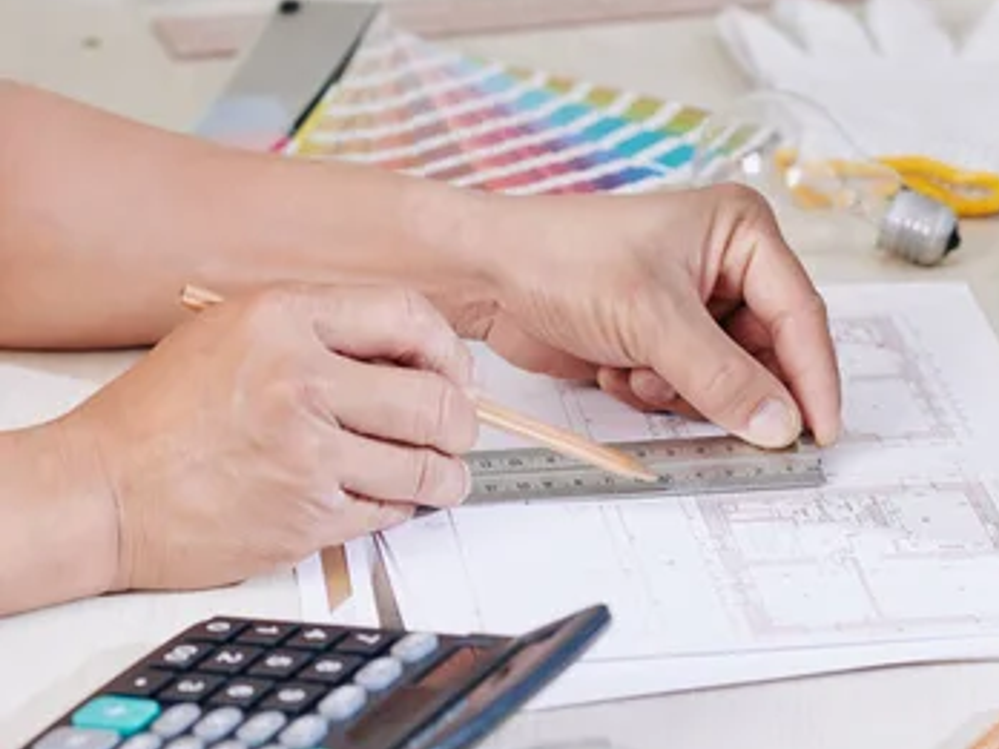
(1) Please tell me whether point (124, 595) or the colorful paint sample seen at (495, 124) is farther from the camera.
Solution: The colorful paint sample seen at (495, 124)
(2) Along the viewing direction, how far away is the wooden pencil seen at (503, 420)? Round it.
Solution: 1.3 metres
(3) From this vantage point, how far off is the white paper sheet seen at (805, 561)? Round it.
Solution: 1.3 metres
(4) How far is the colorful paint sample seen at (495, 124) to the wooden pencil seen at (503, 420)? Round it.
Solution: 0.3 metres
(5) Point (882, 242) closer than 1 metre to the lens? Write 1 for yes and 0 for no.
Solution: 0
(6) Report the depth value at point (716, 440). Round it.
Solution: 1.3 metres
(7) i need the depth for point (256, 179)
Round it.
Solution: 1.5 metres
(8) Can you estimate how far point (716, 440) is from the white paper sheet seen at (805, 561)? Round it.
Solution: 0.1 metres
